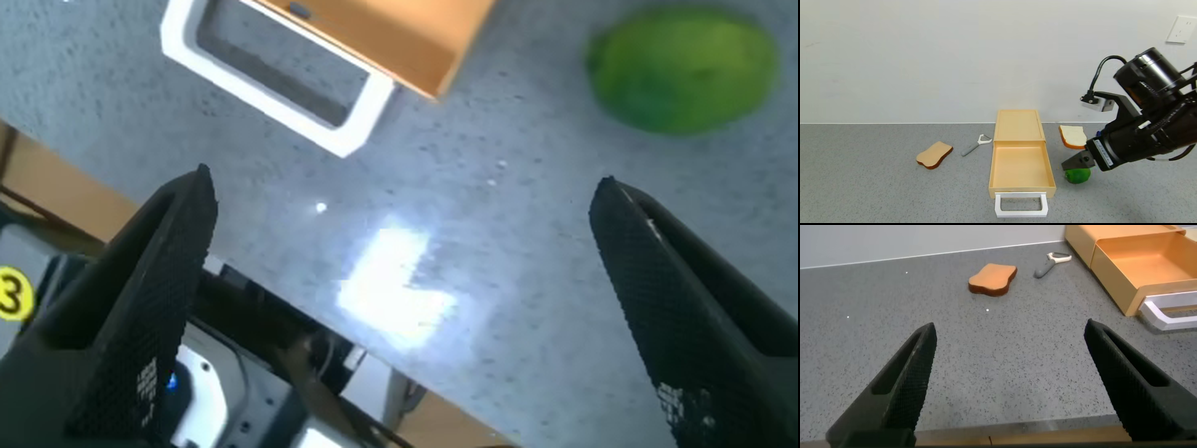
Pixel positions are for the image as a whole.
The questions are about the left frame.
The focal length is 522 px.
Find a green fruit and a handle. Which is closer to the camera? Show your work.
Green fruit: at (683, 69), depth ≈ 23.6 cm
Handle: at (274, 65), depth ≈ 34.0 cm
Depths: 23.6 < 34.0
Closer: green fruit
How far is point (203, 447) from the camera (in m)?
0.451
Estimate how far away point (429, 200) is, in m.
0.333
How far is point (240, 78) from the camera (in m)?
0.313
